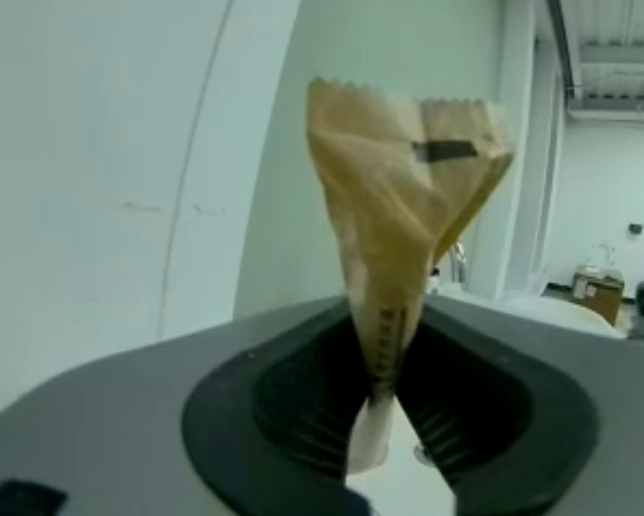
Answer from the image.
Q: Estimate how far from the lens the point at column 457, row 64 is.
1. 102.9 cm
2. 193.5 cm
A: 1
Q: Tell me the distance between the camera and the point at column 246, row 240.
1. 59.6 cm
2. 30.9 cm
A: 1
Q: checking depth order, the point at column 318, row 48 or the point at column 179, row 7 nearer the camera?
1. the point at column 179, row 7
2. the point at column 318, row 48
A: 1
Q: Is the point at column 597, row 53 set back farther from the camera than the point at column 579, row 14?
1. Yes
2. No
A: 1
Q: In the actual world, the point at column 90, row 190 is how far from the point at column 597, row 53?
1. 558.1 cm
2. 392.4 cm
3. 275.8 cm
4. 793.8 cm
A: 2
